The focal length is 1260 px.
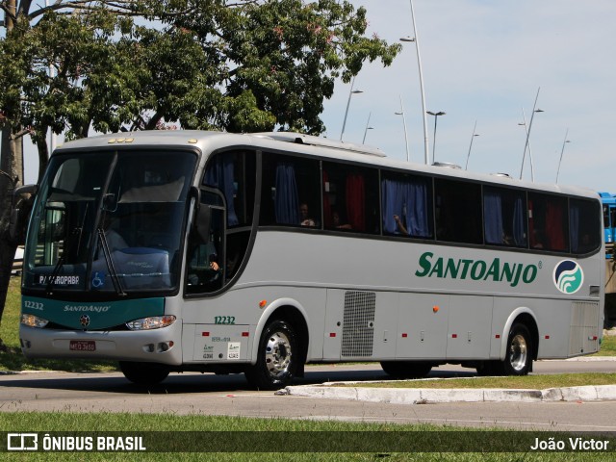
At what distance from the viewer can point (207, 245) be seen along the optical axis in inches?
638

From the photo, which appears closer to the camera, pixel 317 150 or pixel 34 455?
pixel 34 455

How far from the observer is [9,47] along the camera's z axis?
21312 millimetres

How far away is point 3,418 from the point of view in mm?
11211

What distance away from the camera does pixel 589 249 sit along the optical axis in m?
24.9

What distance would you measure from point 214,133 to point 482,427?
261 inches

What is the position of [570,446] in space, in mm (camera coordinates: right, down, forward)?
(2054, 1684, 9836)

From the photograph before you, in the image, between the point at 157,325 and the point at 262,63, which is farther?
the point at 262,63

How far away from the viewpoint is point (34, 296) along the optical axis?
16484 millimetres

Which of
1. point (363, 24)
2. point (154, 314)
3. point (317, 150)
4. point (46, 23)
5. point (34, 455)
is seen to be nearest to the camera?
point (34, 455)

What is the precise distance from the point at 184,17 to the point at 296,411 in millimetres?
12597

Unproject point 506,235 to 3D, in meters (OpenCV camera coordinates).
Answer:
(3.59, 0.08, 22.67)

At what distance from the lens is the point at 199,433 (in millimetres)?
10211

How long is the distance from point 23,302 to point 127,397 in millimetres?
2253

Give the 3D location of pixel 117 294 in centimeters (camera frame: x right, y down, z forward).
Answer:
(-238, 79, 1573)

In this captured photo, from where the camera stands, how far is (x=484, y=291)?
22.0m

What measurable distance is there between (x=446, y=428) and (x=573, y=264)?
45.2 ft

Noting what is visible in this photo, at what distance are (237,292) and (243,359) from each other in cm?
91

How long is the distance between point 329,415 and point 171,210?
4099mm

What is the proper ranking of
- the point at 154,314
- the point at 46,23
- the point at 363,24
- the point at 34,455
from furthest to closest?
the point at 363,24 → the point at 46,23 → the point at 154,314 → the point at 34,455

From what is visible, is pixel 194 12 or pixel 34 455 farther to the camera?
pixel 194 12

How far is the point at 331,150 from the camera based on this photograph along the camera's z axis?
18.8 metres

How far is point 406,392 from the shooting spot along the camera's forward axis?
52.1 ft
